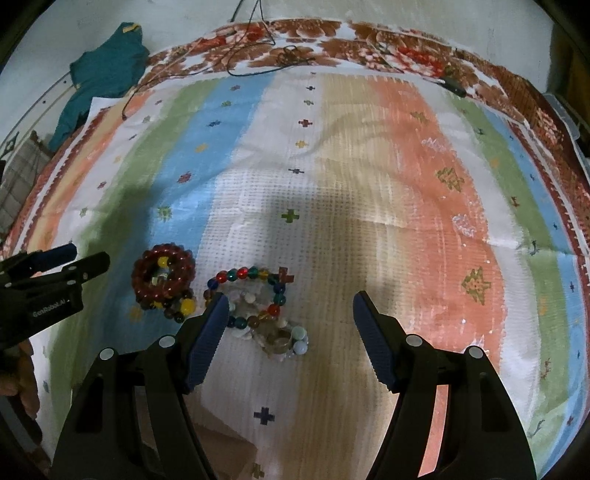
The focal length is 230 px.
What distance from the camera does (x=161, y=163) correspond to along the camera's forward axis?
0.898ft

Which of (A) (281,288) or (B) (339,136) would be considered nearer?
(A) (281,288)

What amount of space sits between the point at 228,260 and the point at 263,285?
4.0 cm

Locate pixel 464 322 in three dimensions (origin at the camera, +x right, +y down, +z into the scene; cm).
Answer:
(15.4, 7.3, 15.4)

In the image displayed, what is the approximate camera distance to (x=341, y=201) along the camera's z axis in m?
0.214

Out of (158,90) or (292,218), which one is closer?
(292,218)

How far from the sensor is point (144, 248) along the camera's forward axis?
8.23 inches

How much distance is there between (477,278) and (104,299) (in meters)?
0.393

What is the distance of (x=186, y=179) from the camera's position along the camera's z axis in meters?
0.251

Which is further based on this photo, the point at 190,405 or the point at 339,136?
the point at 339,136

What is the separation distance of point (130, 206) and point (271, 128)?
0.720ft

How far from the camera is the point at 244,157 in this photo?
10.11 inches

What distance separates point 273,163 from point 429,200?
0.587ft

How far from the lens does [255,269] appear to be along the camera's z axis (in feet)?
0.618

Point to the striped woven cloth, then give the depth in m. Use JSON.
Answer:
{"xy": [405, 184], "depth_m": 0.222}

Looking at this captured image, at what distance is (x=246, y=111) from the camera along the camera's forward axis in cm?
31.4

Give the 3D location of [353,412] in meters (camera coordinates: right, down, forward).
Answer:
(0.044, 0.128, 0.131)

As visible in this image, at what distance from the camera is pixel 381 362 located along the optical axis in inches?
2.93

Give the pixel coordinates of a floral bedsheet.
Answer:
[332, 33]

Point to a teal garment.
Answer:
(107, 70)
